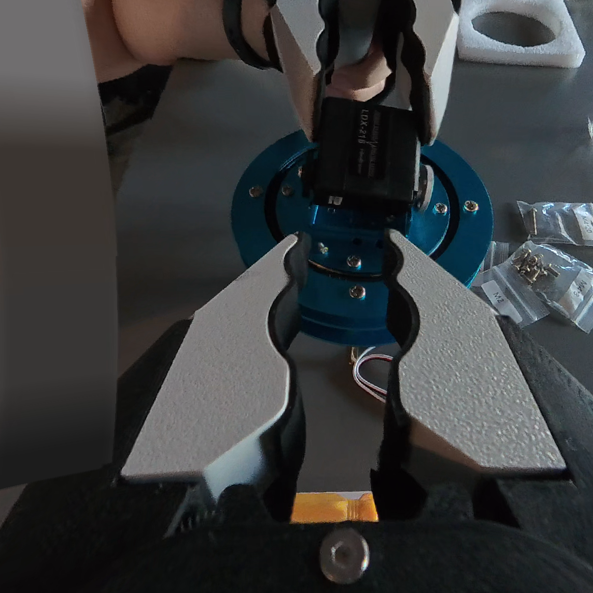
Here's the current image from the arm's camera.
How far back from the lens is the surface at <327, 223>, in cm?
From the lens, the surface at <327, 223> is about 17.4 cm away.
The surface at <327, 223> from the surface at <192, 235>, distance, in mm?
The real-world distance between the surface at <327, 223> and the surface at <192, 235> is approximately 135 mm.
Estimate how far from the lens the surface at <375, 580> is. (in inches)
In this image, the depth of the surface at <375, 580> is roughly 2.0 in.
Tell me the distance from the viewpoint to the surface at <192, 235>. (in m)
The estimated depth of the surface at <192, 235> from the camera is 0.282 m.
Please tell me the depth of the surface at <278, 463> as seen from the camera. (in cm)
Looking through the camera, the surface at <278, 463> is about 7.6 cm away.
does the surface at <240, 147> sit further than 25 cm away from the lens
Yes
